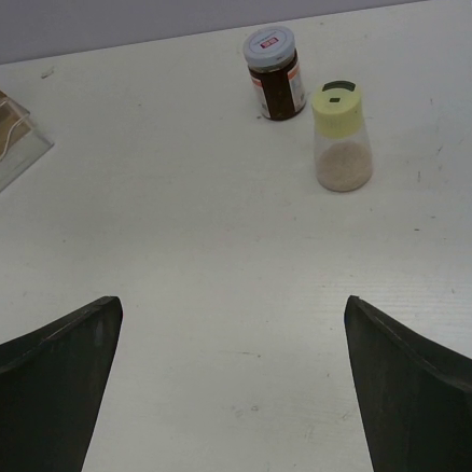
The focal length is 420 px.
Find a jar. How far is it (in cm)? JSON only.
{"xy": [272, 56], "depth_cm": 47.6}
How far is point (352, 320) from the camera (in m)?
0.14
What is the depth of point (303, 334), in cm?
39.9
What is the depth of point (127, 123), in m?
0.64
